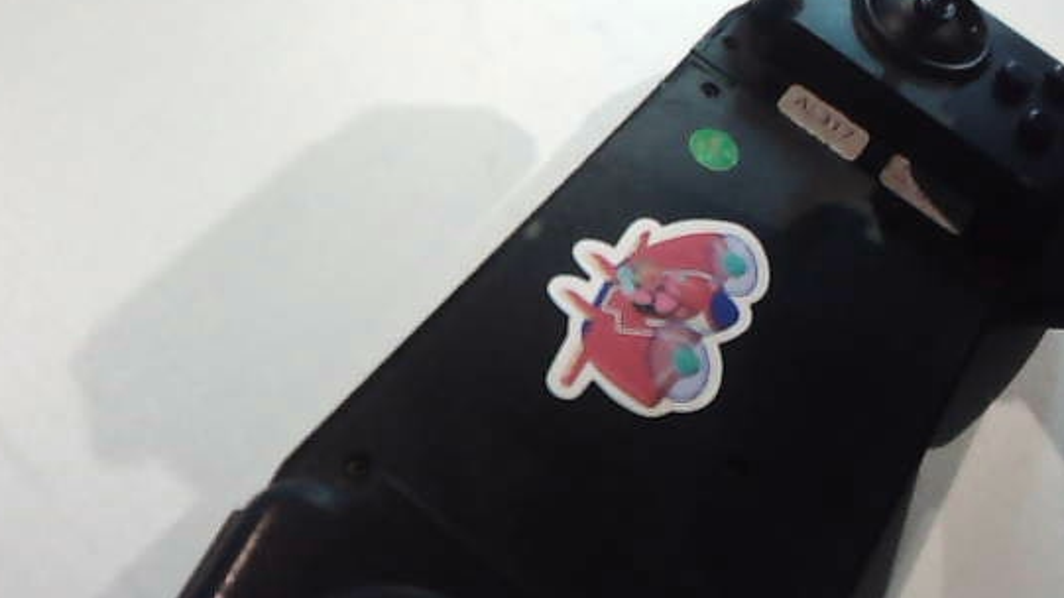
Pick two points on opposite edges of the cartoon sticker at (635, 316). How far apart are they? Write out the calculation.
True size ≈ 3.3 cm
Opposite edges: (568, 315), (749, 320)
Size in pixels = √((749 − 568)² + (320 − 315)²) = 181 px
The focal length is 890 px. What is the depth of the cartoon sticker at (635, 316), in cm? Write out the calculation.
Distance from the camera = focal length × true size / size in pixels = 890 × 3.3 / 181 = 16.2 cm
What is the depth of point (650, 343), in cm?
15.1
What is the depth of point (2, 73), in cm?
17.0
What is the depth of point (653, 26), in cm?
22.9
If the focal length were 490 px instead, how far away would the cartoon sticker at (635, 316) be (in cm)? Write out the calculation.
Distance from the camera = focal length × true size / size in pixels = 490 × 3.3 / 181 = 8.9 cm
